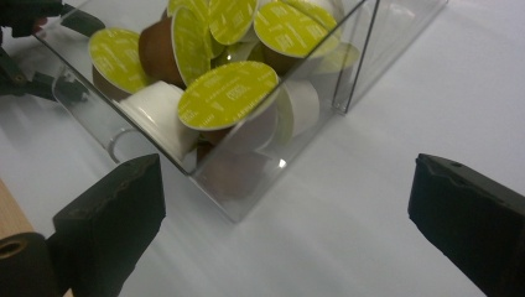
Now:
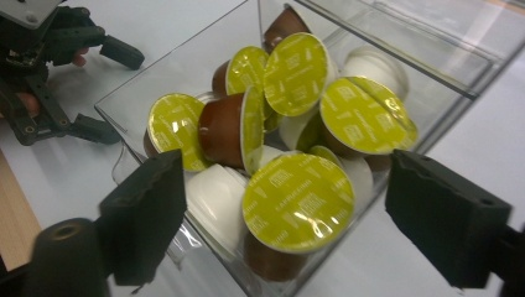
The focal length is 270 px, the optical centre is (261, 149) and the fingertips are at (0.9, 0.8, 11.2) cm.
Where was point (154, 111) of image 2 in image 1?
[95, 40]
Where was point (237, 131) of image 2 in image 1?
[170, 45]
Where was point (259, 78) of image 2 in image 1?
[204, 17]
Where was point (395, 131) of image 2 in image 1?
[325, 39]
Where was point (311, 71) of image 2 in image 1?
out of view
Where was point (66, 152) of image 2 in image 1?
[29, 117]
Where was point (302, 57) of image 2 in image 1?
out of view
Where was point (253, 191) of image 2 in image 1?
[188, 94]
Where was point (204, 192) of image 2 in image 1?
[144, 103]
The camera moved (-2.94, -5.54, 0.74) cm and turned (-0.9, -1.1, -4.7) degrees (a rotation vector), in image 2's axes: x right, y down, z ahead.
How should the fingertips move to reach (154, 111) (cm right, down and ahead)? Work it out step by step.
Match in image 1: (95, 40)
Lens distortion: small
With the camera's turn undone = (95, 40) rotated by (0.9, 1.1, 4.7) degrees = (111, 23)
Shift in y = 23 - 111 = -88 px
Pixels from centre = 23 - 149 = -126 px
Depth = (focal length * move down - pixels from centre * move ahead) / shift = (270 * (-5.54) - (-126) * 0.74) / (-88) = (-1495.8 - (-93.24)) / (-88) = -1402.56 / (-88) = 15.9 cm
Right of the camera = (x - centre x) * depth / focal length = (154 - 261) * 15.9 / 270 = -6.3 cm
Down from the camera = (y - centre y) * depth / focal length = (111 - 149) * 15.9 / 270 = -2.2 cm
Offset = (right, down, depth) - fingertips = (-6.3, -2.2, 15.9) - (0.9, 0.8, 11.2) = (-7.2, -3.0, 4.7) cm
Between the fingers? no
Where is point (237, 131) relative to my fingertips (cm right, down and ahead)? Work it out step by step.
Match in image 1: (170, 45)
Lens distortion: small
With the camera's turn undone = (170, 45) rotated by (0.9, 1.1, 4.7) degrees = (184, 34)
Shift in y = 34 - 131 = -97 px
Pixels from centre = 34 - 149 = -115 px
Depth = (focal length * move down - pixels from centre * move ahead) / shift = (270 * (-5.54) - (-115) * 0.74) / (-97) = (-1495.8 - (-85.1)) / (-97) = -1410.7 / (-97) = 14.5 cm
Right of the camera = (x - centre x) * depth / focal length = (237 - 261) * 14.5 / 270 = -1.3 cm
Down from the camera = (y - centre y) * depth / focal length = (131 - 149) * 14.5 / 270 = -1.0 cm
Offset = (right, down, depth) - fingertips = (-1.3, -1.0, 14.5) - (0.9, 0.8, 11.2) = (-2.2, -1.8, 3.3) cm
Between the fingers? no
